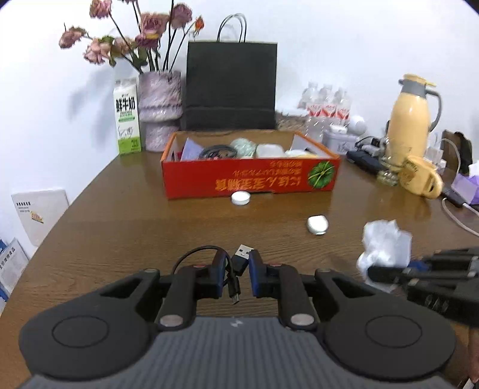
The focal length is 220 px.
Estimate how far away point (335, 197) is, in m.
0.404
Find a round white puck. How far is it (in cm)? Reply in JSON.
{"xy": [240, 198], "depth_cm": 37.1}
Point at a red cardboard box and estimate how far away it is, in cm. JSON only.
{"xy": [251, 176], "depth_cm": 37.8}
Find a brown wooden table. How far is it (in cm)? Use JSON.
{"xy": [125, 227], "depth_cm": 30.7}
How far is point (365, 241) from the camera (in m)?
0.200
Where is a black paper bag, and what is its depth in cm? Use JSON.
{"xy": [230, 87], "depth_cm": 56.4}
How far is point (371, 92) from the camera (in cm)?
69.3
